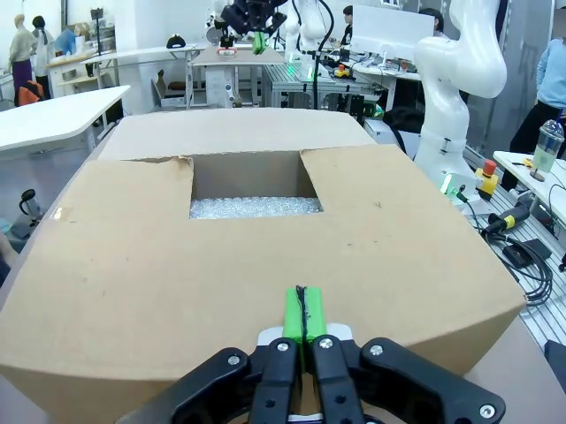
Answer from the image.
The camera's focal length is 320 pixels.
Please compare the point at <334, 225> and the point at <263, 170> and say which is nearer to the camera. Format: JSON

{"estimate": "point at <334, 225>"}

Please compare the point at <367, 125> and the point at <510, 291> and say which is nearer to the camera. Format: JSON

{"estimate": "point at <510, 291>"}

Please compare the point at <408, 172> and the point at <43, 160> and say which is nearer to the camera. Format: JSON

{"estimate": "point at <408, 172>"}

